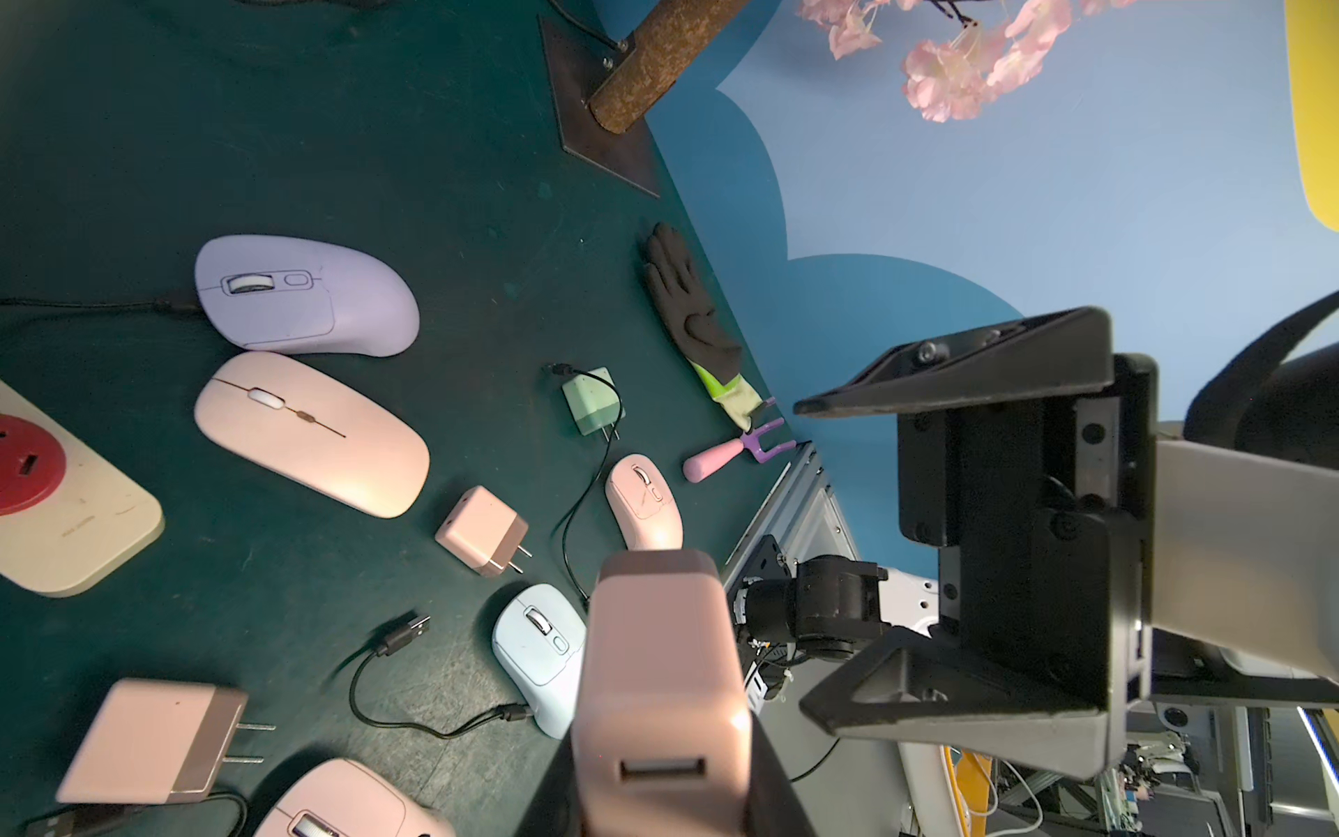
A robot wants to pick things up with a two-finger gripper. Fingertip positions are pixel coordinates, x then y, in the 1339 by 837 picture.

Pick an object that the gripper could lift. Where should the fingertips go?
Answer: [[375, 610], [414, 672]]

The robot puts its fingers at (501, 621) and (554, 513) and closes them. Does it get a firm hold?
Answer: No

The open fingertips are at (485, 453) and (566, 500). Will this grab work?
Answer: No

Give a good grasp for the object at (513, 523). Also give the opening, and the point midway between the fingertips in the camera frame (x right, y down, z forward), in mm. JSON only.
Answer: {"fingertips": [[434, 503], [514, 561]], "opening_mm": 67, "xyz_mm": [-125, 50, 319]}

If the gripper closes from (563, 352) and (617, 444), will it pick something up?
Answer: Yes

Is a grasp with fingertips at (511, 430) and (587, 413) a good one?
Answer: No

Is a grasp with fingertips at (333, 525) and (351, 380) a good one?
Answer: Yes

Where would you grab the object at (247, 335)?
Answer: [[222, 482], [376, 391]]

